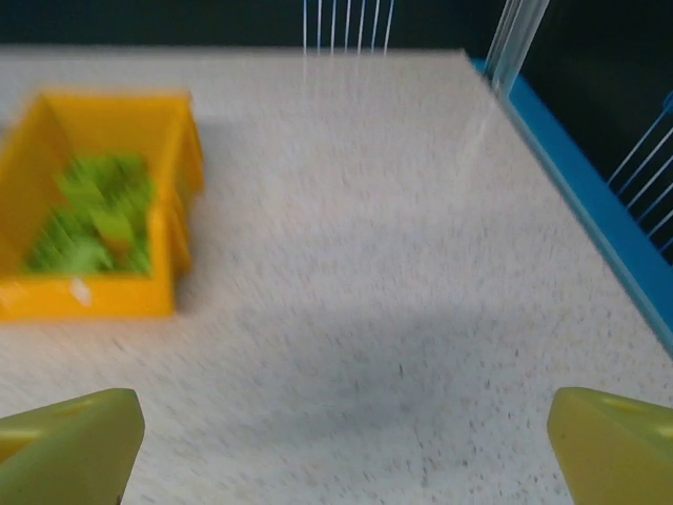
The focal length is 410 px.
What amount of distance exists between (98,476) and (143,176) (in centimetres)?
32.8

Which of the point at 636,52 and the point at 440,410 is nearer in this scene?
the point at 440,410

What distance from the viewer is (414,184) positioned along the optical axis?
396 mm

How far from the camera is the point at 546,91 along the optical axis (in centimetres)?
52.2

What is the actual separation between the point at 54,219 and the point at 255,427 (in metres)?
0.220

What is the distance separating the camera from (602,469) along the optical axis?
7.6cm

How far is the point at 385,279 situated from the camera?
324 mm

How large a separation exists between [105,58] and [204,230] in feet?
1.065

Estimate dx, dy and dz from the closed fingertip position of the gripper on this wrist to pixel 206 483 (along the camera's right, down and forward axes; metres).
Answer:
(-0.075, 0.092, 0.134)

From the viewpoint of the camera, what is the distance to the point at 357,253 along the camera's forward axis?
338 millimetres

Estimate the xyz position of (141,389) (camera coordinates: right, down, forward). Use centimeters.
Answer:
(-12.4, 8.4, 25.7)

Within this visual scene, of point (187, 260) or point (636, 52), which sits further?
point (636, 52)

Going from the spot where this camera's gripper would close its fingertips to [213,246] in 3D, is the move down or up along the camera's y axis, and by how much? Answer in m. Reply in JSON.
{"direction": "up", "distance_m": 0.043}

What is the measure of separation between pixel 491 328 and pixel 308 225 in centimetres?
16.7

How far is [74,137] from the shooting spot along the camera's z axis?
0.338m

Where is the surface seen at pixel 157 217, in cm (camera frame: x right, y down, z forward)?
(-10.8, -2.4, 24.5)

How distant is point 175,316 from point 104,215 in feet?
0.294

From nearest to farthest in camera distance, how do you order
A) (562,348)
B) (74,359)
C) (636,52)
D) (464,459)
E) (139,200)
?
(464,459)
(74,359)
(562,348)
(139,200)
(636,52)

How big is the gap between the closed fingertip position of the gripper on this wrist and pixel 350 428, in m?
0.174

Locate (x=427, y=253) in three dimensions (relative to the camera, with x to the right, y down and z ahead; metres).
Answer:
(0.075, -0.003, 0.344)

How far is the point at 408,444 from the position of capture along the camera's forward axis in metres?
0.248

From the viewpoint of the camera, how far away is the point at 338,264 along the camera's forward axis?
12.96 inches

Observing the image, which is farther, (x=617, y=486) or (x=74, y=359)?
(x=74, y=359)

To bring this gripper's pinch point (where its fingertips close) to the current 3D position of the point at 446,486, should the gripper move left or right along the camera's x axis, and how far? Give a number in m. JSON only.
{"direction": "right", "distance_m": 0.061}

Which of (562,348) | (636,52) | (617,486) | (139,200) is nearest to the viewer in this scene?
(617,486)

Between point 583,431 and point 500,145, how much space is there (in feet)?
1.369

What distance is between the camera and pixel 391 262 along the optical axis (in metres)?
0.335
